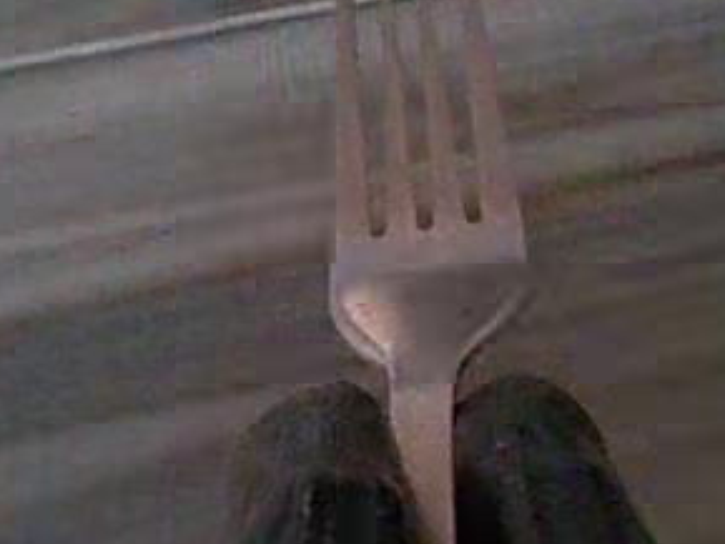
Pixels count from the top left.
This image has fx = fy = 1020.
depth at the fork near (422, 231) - 122 mm.
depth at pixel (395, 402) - 101 mm.
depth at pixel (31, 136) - 292 mm.
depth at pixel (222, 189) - 257 mm.
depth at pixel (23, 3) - 376 mm.
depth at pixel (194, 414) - 190 mm.
